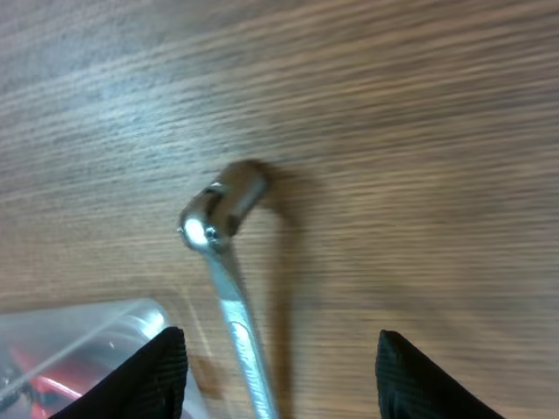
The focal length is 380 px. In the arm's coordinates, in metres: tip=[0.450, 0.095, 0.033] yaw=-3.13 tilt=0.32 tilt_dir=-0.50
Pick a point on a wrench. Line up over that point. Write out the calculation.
Wrench: pixel (212, 215)
Spot straight below the gripper: (315, 274)
Error right in the picture ≈ -0.023 m
Error up in the picture ≈ 0.029 m
Picture right, in the arm's axes = (cos(yaw), sin(yaw)) = (cos(-3.13), sin(-3.13)) = (-1.000, -0.012)
Picture up, in the arm's axes = (-sin(yaw), cos(yaw)) = (0.012, -1.000)
Move = error right * picture right + error up * picture up = -0.023 * (-1.000, -0.012) + 0.029 * (0.012, -1.000) = (0.023, -0.029) m
Goal = tip + move = (0.450, 0.095) + (0.023, -0.029) = (0.473, 0.066) m
Length of the move = sqrt(0.023^2 + (-0.029)^2) = 0.037 m
Already lined up (within 0.02 m)? 0.037 >= 0.02, so no
